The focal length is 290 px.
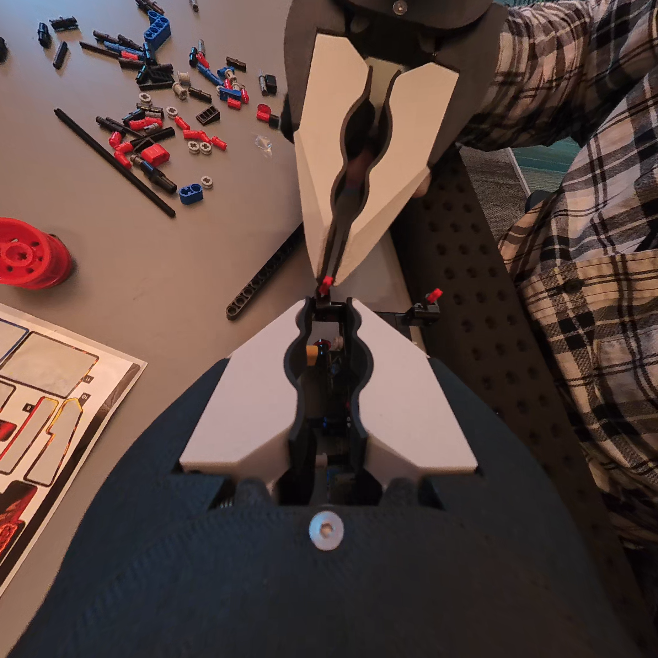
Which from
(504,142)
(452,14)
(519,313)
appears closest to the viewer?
(452,14)

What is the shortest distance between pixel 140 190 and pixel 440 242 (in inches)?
8.47

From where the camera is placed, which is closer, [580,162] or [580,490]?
[580,490]

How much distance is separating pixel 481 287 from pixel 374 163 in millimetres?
153

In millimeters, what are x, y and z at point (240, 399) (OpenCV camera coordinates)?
(-25, 20, 79)

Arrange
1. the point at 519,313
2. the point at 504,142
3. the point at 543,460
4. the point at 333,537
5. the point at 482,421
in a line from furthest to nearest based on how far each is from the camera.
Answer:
the point at 504,142
the point at 519,313
the point at 543,460
the point at 482,421
the point at 333,537

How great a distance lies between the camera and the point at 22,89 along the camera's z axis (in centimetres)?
18.1

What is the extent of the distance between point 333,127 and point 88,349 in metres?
0.162

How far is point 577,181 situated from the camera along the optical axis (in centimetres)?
24.6

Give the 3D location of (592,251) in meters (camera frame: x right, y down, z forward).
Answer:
(0.199, -0.058, 0.217)

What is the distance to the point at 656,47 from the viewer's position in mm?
224

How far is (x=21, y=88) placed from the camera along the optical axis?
7.14 inches

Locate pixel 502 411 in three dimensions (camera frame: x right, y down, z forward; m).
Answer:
(0.120, 0.058, 0.199)

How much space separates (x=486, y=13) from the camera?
122 mm

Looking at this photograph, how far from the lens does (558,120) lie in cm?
29.8

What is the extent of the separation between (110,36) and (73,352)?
232mm

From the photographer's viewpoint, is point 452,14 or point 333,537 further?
point 452,14

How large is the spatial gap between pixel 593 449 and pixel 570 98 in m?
0.328

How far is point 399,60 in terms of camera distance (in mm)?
136

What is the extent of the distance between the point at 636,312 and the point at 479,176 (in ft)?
5.682

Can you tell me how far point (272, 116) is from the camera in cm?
23.3

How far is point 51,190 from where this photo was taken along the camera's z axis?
0.552ft

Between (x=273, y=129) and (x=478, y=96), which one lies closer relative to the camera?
(x=478, y=96)
